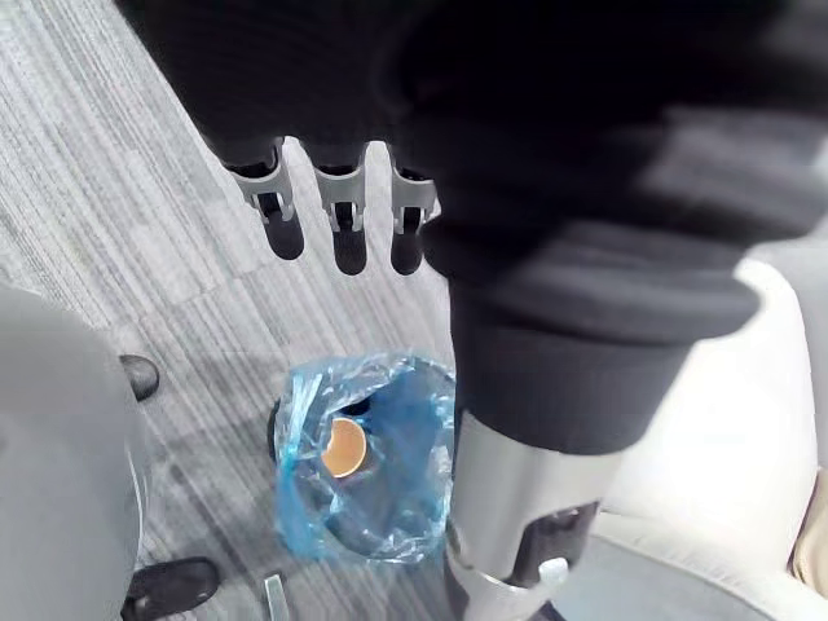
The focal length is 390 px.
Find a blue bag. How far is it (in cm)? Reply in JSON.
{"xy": [401, 466], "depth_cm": 52.0}
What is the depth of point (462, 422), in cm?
7.6
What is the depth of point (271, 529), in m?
0.58
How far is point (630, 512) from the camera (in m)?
0.48
